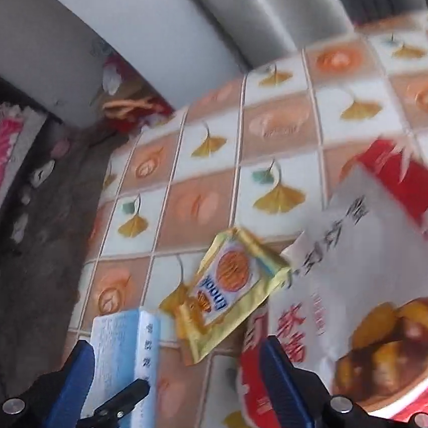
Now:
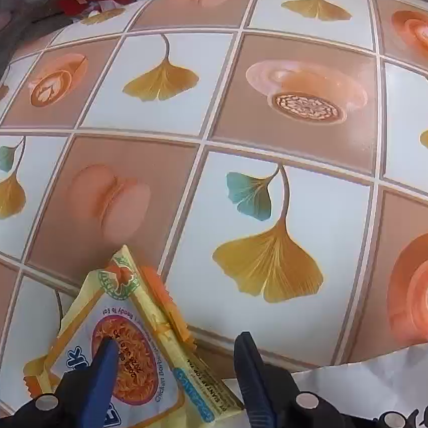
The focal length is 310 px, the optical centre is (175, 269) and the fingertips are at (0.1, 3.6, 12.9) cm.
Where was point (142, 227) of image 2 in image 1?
[217, 210]
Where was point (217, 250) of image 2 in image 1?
[254, 204]
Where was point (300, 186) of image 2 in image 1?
[284, 164]
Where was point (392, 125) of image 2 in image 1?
[323, 119]
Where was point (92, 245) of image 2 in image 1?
[193, 227]
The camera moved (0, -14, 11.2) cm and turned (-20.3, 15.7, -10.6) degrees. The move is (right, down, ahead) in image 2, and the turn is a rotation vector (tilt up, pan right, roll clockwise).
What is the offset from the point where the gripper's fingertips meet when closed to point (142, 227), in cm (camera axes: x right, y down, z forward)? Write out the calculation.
Match in image 1: (217, 210)
Lens distortion: small
With the camera's turn undone = (217, 210) rotated by (20.3, -15.7, 10.6) degrees = (154, 85)
Disparity in y = 85 - 227 = -142 px
Pixels from centre = 85 - 269 = -184 px
Depth = (focal length * move down - pixels from centre * move ahead) / disparity = (310 * (-14) - (-184) * 11.2) / (-142) = (-4340 - (-2060.8)) / (-142) = -2279.2 / (-142) = 16.1 cm
Right of the camera = (x - centre x) * depth / focal length = (142 - 175) * 16.1 / 310 = -1.7 cm
Down from the camera = (y - centre y) * depth / focal length = (227 - 269) * 16.1 / 310 = -2.2 cm
Offset = (right, down, depth) - fingertips = (-1.7, -2.2, 16.1) - (0.1, 3.6, 12.9) = (-1.8, -5.8, 3.2) cm
Between the fingers? no
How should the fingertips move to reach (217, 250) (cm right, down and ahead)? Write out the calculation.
Match in image 1: (254, 204)
Lens distortion: small
With the camera's turn undone = (254, 204) rotated by (20.3, -15.7, 10.6) degrees = (194, 90)
Disparity in y = 90 - 250 = -160 px
Pixels from centre = 90 - 269 = -179 px
Depth = (focal length * move down - pixels from centre * move ahead) / disparity = (310 * (-14) - (-179) * 11.2) / (-160) = (-4340 - (-2004.8)) / (-160) = -2335.2 / (-160) = 14.6 cm
Right of the camera = (x - centre x) * depth / focal length = (217 - 175) * 14.6 / 310 = 2.0 cm
Down from the camera = (y - centre y) * depth / focal length = (250 - 269) * 14.6 / 310 = -0.9 cm
Offset = (right, down, depth) - fingertips = (2.0, -0.9, 14.6) - (0.1, 3.6, 12.9) = (1.9, -4.5, 1.7) cm
Between the fingers? no
